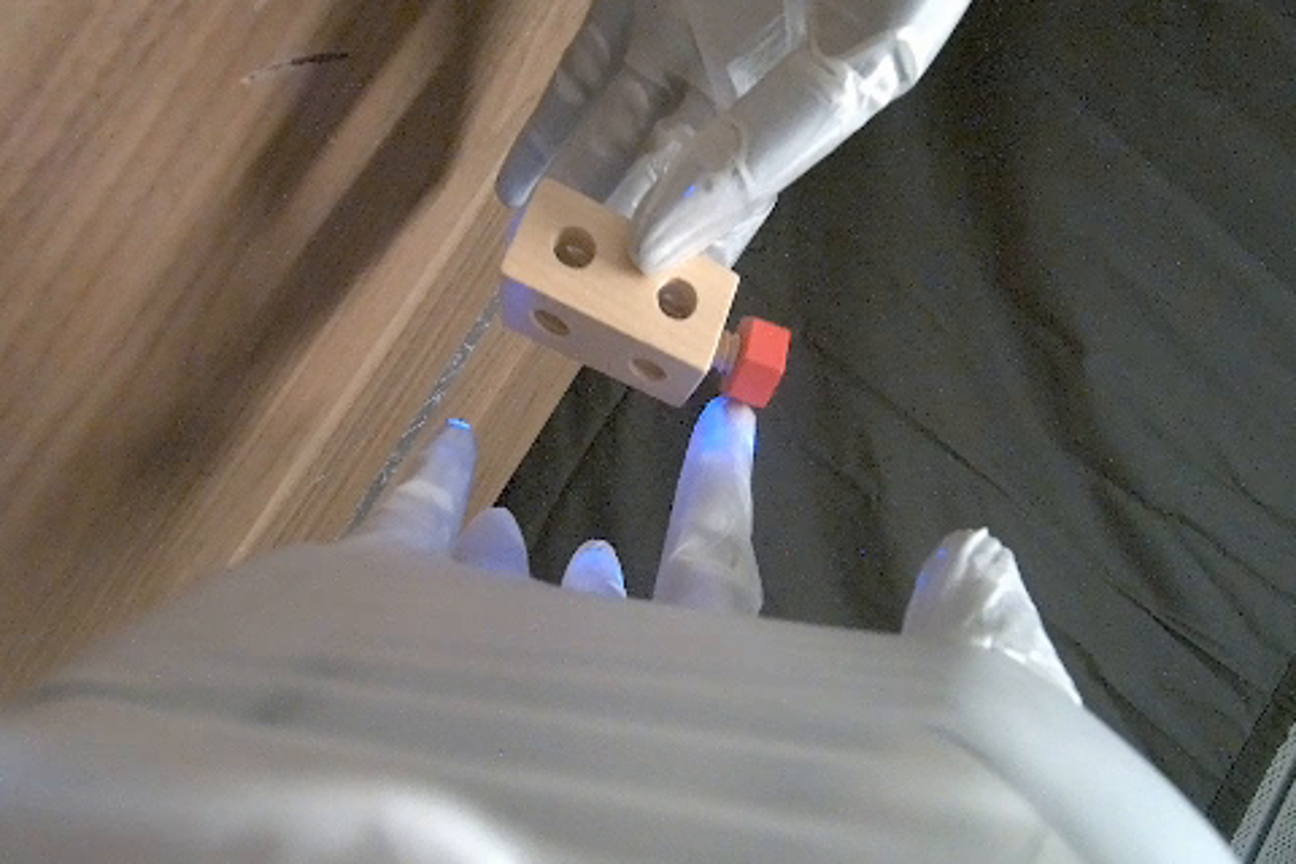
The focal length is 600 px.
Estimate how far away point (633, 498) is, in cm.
63.0
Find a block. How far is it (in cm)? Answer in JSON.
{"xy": [614, 292], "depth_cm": 16.1}
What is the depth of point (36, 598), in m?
0.198
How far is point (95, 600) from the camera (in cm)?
22.1
